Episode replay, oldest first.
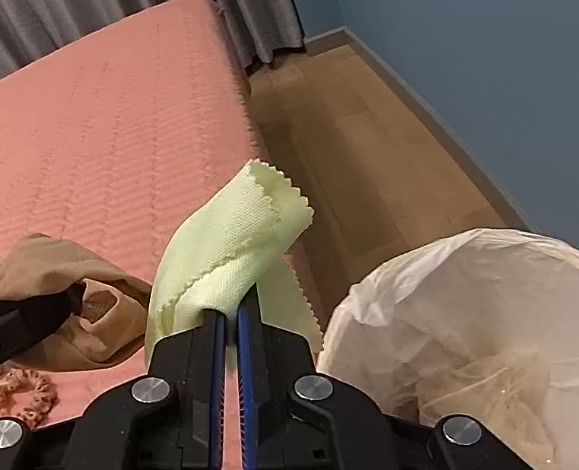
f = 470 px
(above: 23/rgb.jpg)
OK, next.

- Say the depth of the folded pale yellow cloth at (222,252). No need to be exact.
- 12 centimetres
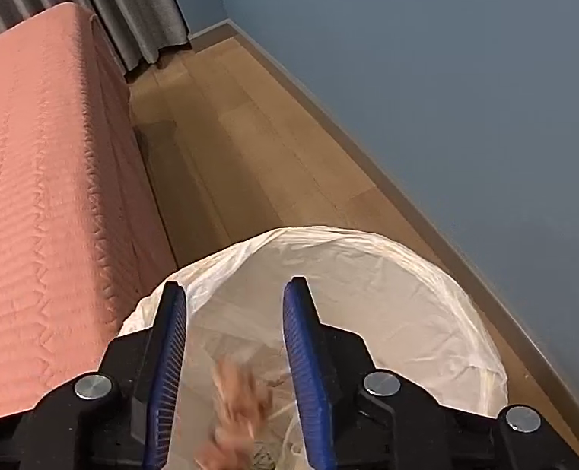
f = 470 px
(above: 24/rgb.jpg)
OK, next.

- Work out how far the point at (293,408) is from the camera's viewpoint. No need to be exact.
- 40 centimetres
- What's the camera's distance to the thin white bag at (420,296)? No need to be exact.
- 31 centimetres
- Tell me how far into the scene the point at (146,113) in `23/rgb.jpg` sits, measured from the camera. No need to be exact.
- 70 centimetres
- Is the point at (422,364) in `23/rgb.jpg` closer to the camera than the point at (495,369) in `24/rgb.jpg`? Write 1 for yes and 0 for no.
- 0
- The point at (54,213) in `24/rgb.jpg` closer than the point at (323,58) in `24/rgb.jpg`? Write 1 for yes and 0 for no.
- 1
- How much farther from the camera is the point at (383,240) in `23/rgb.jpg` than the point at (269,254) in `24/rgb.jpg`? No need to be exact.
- 72 centimetres
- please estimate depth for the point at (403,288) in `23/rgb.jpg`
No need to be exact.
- 35 centimetres
